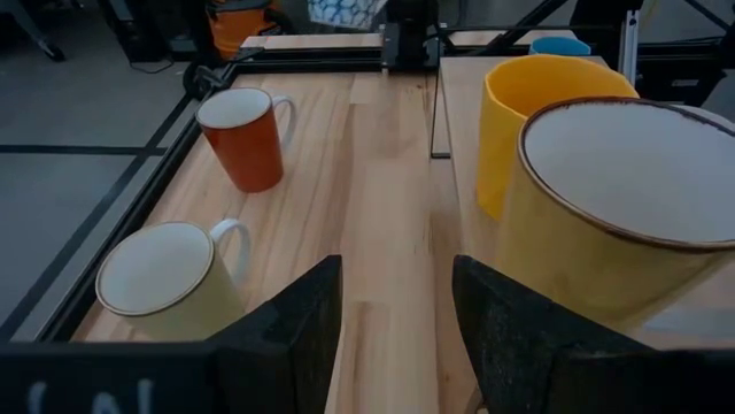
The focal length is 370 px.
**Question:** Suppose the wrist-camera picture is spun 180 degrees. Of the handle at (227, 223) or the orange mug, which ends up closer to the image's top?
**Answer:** The handle

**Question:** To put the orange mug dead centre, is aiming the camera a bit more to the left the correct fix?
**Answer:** Yes

